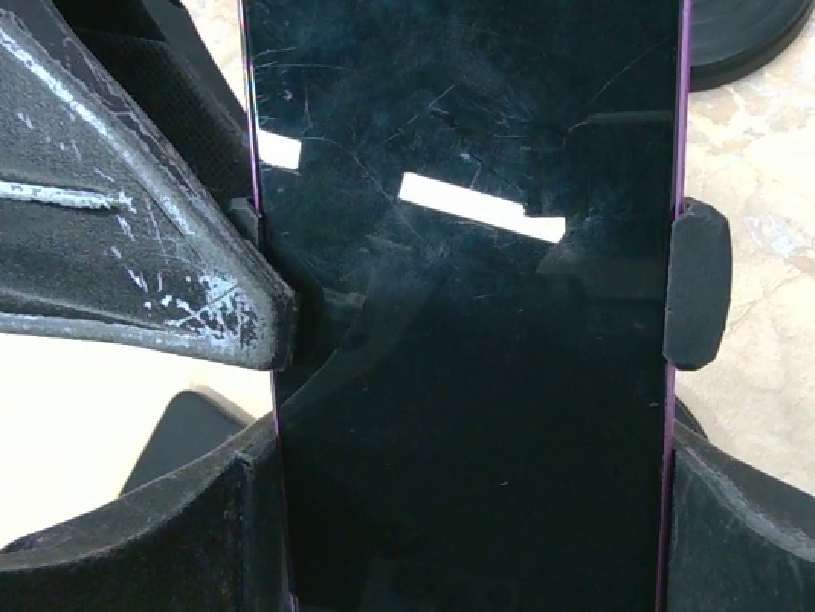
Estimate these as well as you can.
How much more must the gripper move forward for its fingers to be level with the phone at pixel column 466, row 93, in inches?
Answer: 0.5 inches
